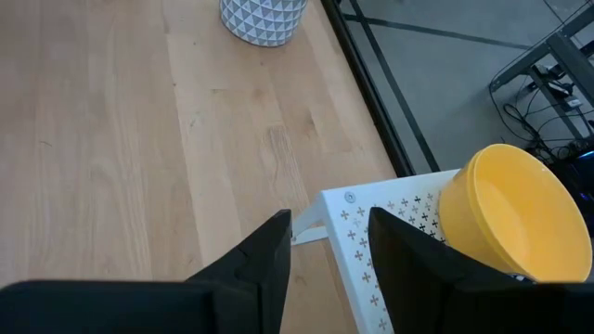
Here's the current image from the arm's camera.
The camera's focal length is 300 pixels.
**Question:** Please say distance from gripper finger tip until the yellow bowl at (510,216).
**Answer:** Around 264 millimeters to the yellow bowl at (510,216).

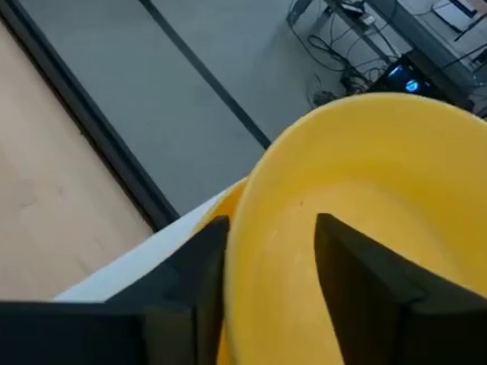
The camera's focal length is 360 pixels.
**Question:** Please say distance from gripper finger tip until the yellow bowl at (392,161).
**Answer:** Around 57 millimeters to the yellow bowl at (392,161).

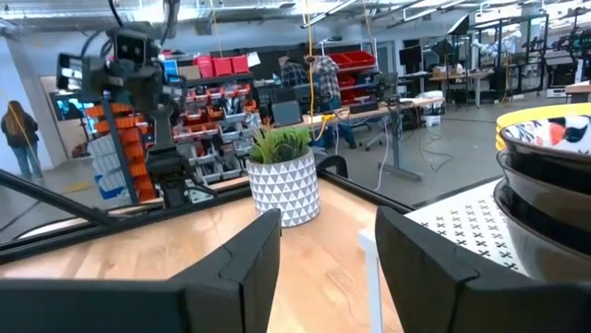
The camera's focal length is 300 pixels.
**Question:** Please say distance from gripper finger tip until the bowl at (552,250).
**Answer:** Around 78 millimeters to the bowl at (552,250).

